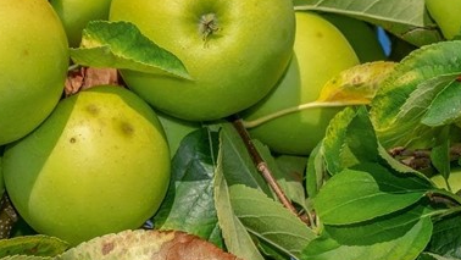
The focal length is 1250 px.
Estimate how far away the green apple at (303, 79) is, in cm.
51.9
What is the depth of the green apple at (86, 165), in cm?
47.3
